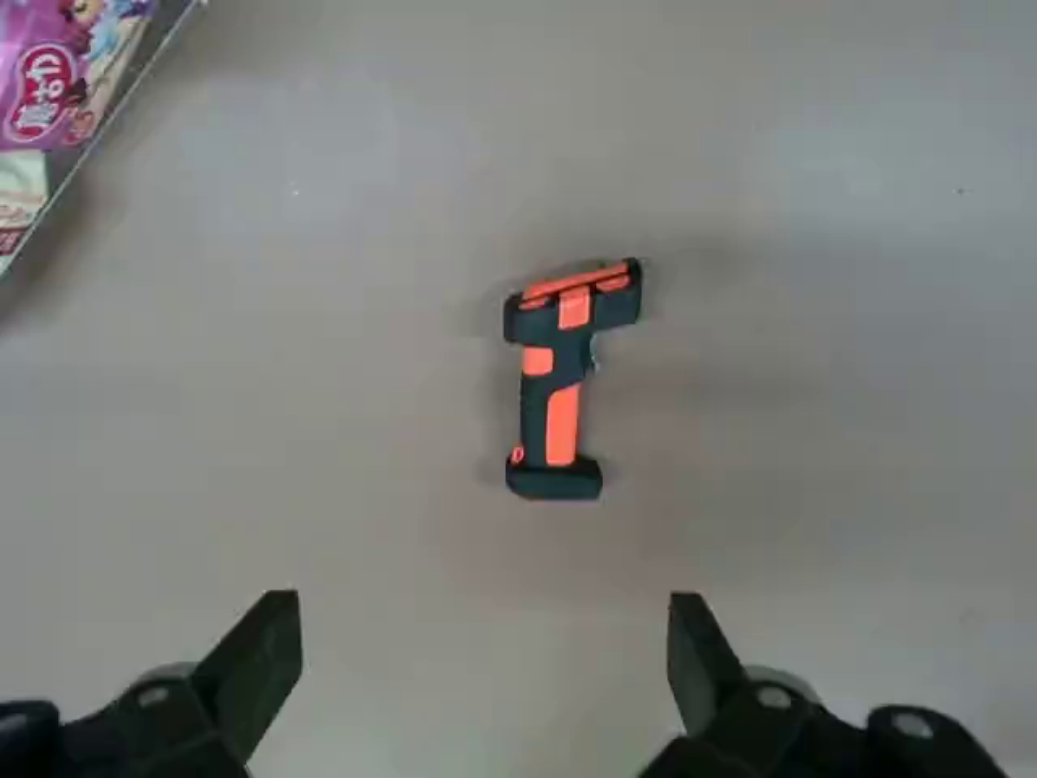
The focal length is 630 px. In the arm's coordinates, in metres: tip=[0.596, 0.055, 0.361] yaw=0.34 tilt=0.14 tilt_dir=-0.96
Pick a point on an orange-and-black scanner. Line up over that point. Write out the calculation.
Orange-and-black scanner: at (553, 316)
Where the gripper would land: (500, 342)
Error right in the image: about 0.038 m
Error up in the image: about 0.028 m
Image right, in the arm's axes = (cos(yaw), sin(yaw)) = (cos(0.34), sin(0.34)) = (0.943, 0.333)
Image up, in the arm's axes = (-sin(yaw), cos(yaw)) = (-0.333, 0.943)
Move = error right * image right + error up * image up = 0.038 * (0.943, 0.333) + 0.028 * (-0.333, 0.943) = (0.027, 0.039) m
New position = tip + move = (0.596, 0.055) + (0.027, 0.039) = (0.623, 0.094) m
Distance to move = sqrt(0.027^2 + 0.039^2) = 0.047 m
Lined up before moving (within 0.02 m)? 0.047 >= 0.02, so no
